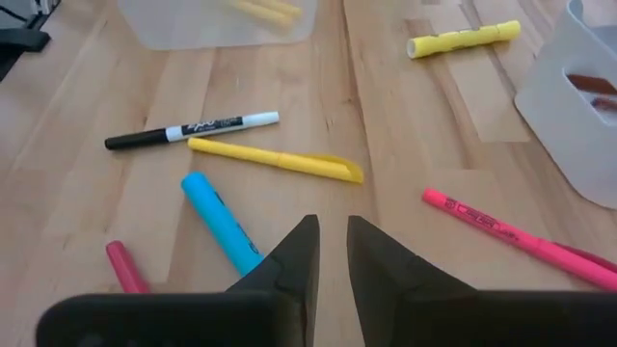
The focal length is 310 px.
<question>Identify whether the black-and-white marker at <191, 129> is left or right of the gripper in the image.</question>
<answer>left</answer>
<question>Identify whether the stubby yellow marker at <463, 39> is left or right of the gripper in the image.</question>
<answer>right</answer>
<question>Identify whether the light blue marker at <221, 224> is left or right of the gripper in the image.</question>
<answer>left</answer>
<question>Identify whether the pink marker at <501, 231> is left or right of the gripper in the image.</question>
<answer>right</answer>
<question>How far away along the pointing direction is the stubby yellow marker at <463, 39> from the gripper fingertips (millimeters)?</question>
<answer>237 mm</answer>
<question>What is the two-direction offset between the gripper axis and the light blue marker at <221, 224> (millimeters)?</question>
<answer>64 mm left / 42 mm down</answer>
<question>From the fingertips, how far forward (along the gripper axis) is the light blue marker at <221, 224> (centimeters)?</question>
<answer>7.7 cm</answer>
